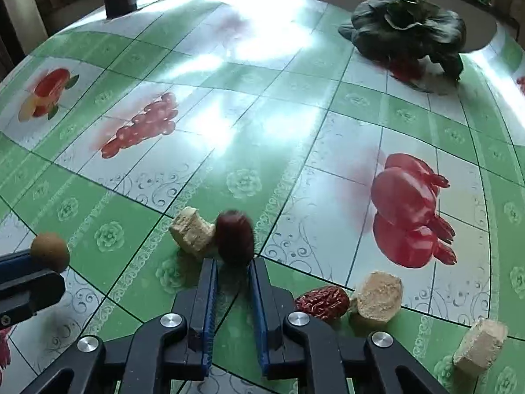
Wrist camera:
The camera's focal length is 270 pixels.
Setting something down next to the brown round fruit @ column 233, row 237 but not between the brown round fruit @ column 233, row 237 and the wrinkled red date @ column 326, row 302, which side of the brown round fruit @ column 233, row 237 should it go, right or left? Left.
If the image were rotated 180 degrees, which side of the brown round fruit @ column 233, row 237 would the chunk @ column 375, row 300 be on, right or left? Left.
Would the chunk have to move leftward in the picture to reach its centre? Yes.
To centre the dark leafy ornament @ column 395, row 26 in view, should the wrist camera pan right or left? Right.
